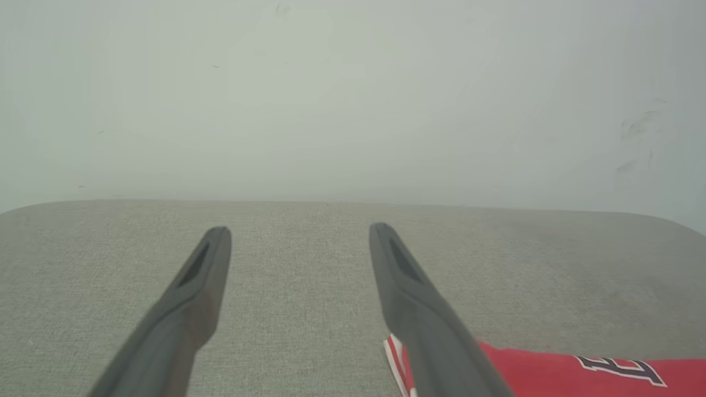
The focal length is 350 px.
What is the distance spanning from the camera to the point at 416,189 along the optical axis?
76.0 centimetres

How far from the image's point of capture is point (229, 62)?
586mm

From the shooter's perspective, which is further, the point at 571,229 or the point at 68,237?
the point at 571,229

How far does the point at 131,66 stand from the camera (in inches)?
22.06

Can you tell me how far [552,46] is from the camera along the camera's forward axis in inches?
26.57

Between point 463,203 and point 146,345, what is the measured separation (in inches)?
30.78

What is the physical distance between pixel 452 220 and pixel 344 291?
0.762ft

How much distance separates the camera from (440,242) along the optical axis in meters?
0.452

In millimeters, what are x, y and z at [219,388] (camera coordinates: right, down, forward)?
(-96, 138, 241)

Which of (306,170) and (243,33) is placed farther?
(306,170)

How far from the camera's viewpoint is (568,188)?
0.832 m

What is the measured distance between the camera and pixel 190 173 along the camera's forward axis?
2.173 feet

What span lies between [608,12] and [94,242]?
0.894 metres

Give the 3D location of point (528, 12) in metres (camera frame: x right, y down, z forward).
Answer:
(0.302, -0.321, 0.640)

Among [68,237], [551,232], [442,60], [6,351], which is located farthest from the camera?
[442,60]

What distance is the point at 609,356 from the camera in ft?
1.044

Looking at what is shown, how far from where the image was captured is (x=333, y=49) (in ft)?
1.987

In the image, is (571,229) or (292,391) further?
(571,229)

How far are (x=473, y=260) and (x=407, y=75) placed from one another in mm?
371

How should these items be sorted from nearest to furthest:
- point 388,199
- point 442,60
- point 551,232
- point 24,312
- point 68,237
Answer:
point 24,312, point 68,237, point 551,232, point 442,60, point 388,199

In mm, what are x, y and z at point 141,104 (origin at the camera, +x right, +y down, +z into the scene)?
(-375, -169, 590)

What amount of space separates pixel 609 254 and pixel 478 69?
1.233 ft

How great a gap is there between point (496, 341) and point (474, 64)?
513 mm
